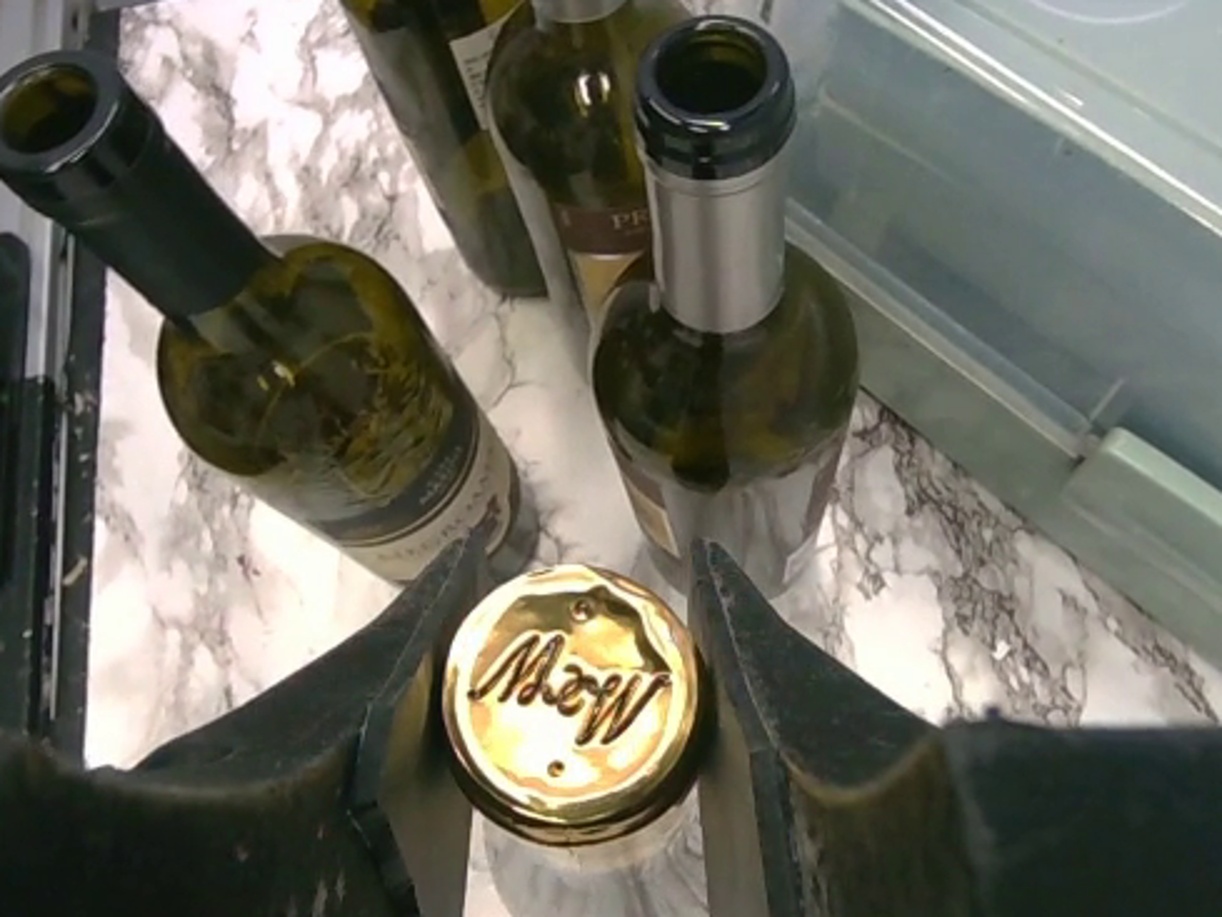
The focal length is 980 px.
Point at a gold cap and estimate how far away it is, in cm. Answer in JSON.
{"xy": [573, 690], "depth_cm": 10.2}
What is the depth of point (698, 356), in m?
0.23
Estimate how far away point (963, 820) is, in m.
0.03
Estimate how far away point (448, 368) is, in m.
0.31
